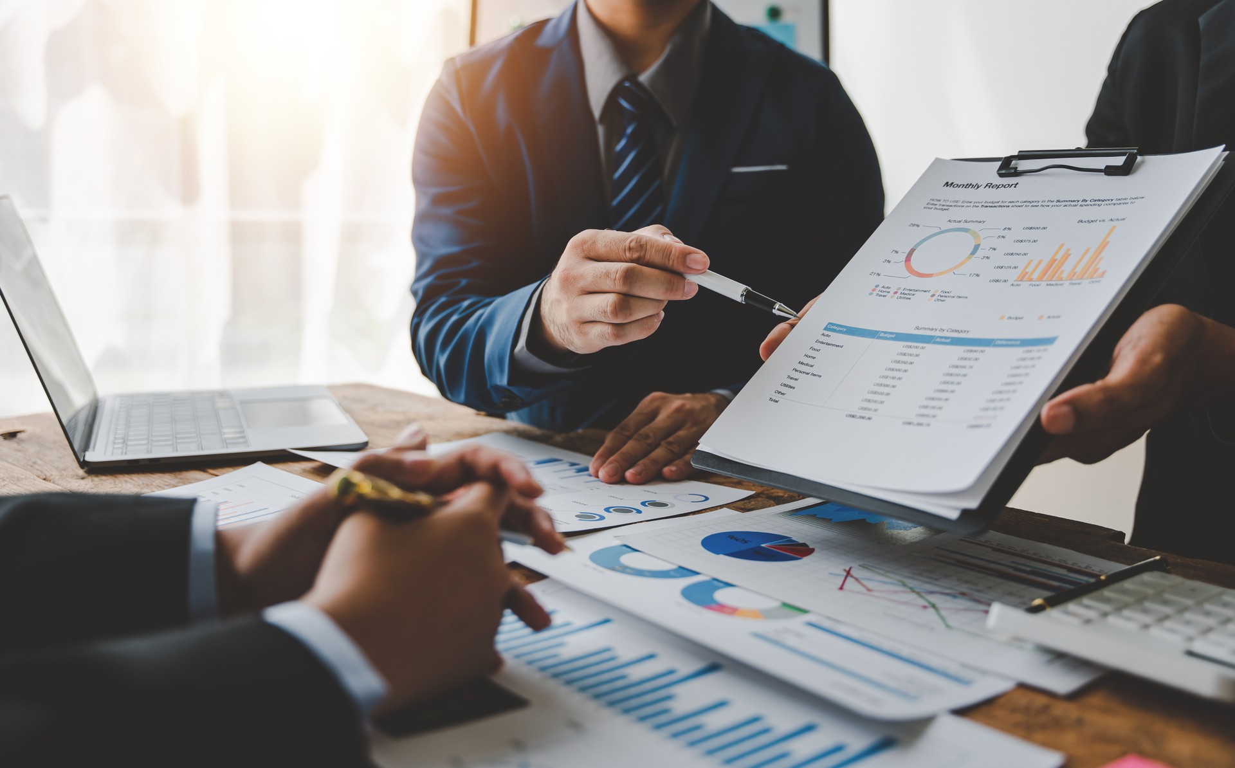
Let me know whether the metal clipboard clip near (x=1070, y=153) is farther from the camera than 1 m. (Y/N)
N

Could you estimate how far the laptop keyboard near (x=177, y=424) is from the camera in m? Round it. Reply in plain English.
Maybe 1.00 m.

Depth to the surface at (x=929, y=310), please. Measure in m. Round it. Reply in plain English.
About 0.71 m from the camera.

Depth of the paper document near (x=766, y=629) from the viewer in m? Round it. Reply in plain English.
About 0.54 m.

